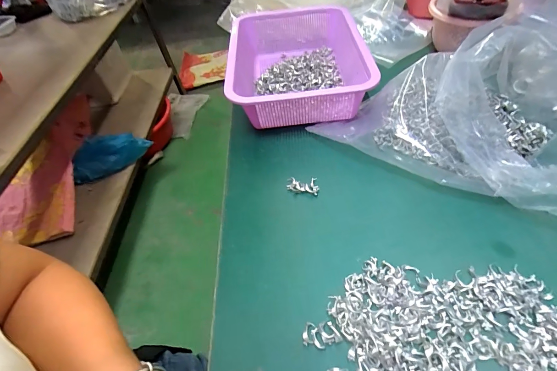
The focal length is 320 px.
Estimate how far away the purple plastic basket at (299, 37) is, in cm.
56.8
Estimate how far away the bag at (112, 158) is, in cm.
119.4
